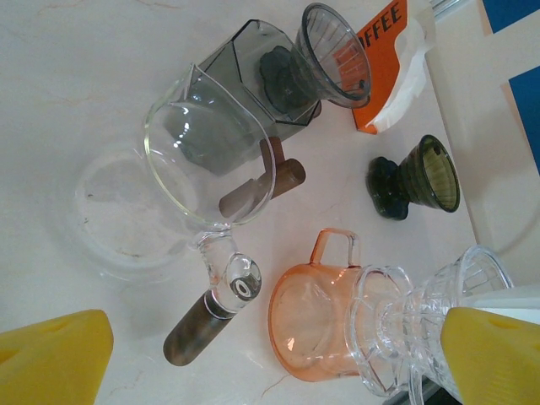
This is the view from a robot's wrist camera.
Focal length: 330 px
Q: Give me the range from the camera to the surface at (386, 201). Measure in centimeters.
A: Approximately 45.4 cm.
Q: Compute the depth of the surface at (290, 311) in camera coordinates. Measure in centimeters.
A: Depth: 28.0 cm.
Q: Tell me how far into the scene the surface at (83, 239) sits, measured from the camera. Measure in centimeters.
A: Around 21.5 cm.
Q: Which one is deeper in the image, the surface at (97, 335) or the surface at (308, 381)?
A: the surface at (308, 381)
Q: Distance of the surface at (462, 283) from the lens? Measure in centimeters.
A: That's 19.4 cm.
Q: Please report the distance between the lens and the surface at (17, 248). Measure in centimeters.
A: Somewhere near 19.1 cm.
